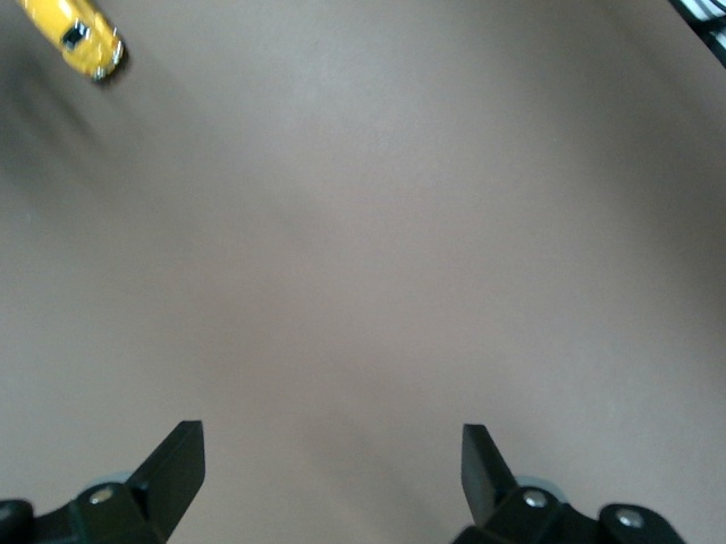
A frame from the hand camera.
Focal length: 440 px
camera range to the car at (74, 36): 353 millimetres
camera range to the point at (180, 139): 370 millimetres
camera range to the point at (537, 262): 345 millimetres
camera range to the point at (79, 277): 388 millimetres
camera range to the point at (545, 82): 335 millimetres
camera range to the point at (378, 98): 350 millimetres
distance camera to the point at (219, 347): 379 millimetres
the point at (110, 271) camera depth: 385 millimetres
